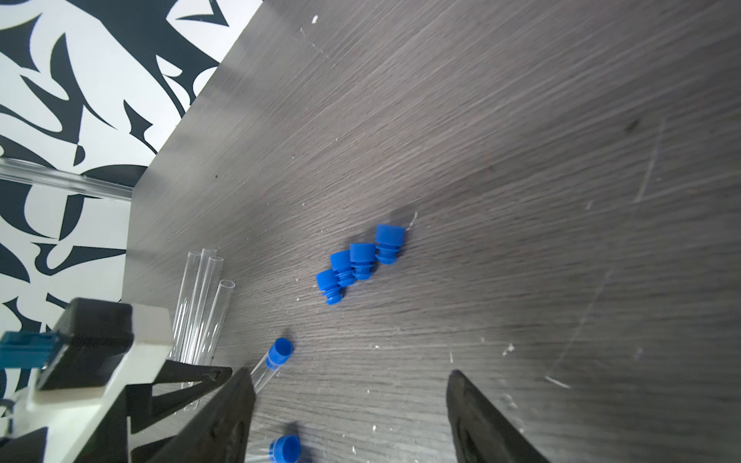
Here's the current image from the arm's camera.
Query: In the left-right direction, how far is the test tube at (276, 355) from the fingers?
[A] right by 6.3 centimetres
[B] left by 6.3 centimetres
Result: B
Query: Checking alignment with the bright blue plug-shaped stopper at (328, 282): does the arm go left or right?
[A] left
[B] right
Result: A
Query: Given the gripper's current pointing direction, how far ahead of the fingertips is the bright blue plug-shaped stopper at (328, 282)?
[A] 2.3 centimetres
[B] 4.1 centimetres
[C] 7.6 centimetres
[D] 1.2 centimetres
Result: C
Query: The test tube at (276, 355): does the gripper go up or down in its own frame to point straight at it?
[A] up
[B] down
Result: B
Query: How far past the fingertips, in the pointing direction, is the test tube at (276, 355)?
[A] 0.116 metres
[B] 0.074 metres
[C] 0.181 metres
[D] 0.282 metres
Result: B
